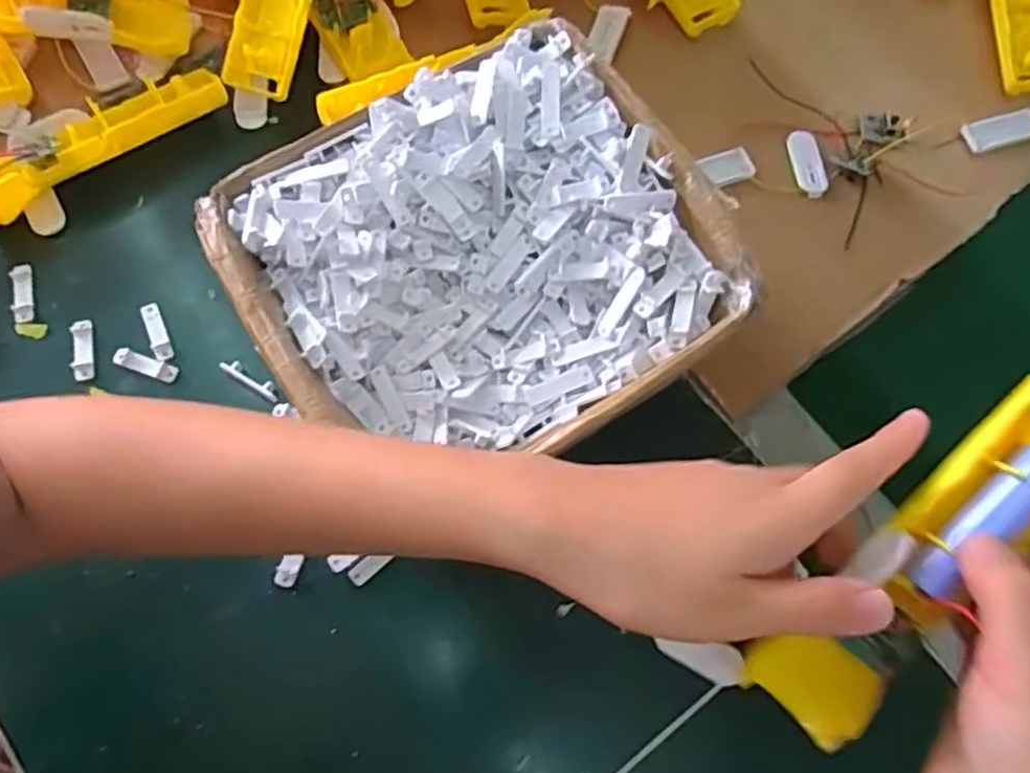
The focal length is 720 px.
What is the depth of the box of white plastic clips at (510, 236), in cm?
38.9
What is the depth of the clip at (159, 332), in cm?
42.2
